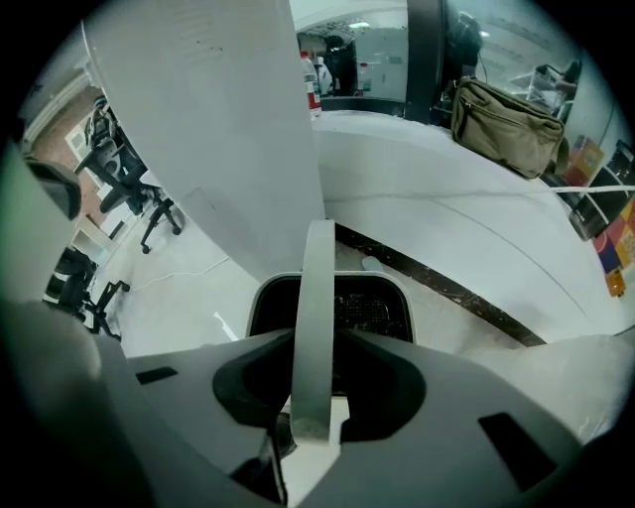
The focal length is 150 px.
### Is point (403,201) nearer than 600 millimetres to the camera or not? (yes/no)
Yes

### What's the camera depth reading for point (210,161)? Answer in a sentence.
It's 164 millimetres away.

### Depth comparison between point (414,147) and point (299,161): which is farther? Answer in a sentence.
That would be point (299,161).

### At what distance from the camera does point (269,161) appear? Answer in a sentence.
I'd estimate 233 millimetres.

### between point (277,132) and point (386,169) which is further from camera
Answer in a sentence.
Point (386,169) is the more distant one.

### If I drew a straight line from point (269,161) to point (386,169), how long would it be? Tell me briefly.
Best guess: 230 millimetres.

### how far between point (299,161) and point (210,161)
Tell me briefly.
Around 172 millimetres.

